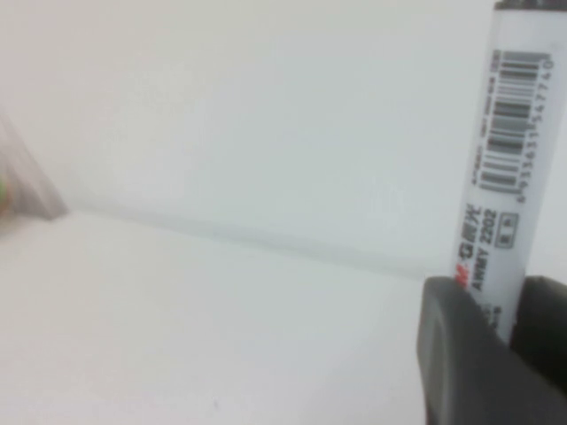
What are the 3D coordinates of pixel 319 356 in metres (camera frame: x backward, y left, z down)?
(-0.468, -0.037, 0.121)

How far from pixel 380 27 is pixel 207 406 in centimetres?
33.4

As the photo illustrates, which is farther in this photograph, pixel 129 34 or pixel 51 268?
pixel 51 268

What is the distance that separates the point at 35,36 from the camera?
2.202 feet

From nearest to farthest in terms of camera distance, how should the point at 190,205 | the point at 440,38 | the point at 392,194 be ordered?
the point at 440,38 → the point at 392,194 → the point at 190,205

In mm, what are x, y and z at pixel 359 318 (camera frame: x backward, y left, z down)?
(-513, -79, 96)

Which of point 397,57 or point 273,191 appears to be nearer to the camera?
point 397,57

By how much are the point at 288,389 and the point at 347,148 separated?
233 mm

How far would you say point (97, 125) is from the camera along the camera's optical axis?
2.316 feet

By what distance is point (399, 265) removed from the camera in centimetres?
56.5

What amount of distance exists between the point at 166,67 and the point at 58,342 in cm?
31.2

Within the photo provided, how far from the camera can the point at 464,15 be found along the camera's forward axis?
1.290ft

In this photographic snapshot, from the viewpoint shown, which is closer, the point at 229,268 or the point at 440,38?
the point at 440,38

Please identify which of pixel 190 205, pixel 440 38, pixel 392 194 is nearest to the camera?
pixel 440 38

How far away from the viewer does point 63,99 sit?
2.347ft

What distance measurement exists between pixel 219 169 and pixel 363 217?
7.23 inches

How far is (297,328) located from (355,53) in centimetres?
25.8

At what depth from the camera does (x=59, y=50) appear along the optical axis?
0.66 metres

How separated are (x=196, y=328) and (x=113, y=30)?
339 millimetres

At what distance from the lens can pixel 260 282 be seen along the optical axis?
614 millimetres

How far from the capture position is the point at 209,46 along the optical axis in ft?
1.76

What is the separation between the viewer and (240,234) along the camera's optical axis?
0.68m

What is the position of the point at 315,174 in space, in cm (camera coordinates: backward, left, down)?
(-56.2, -4.1, -4.6)
